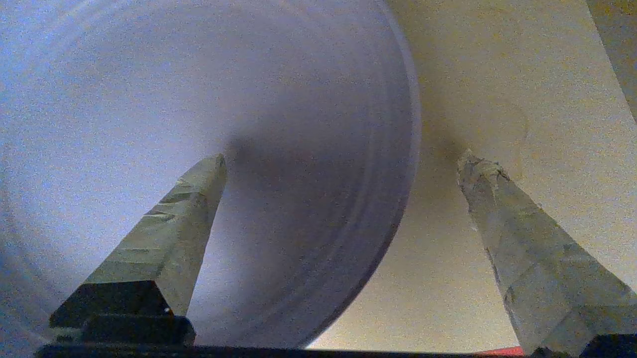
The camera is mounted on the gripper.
depth reading for the spot at pixel (373, 34) = 13.7 cm
closest to lens, the spot at pixel (157, 223) or the spot at pixel (444, 178) = The spot at pixel (157, 223)
the spot at pixel (497, 301) depth value = 12.1 cm
the spot at pixel (234, 53) z distance from camera = 15.1 cm
the spot at pixel (267, 23) range from camera = 14.9 cm
the spot at pixel (224, 135) z-depth = 14.7 cm
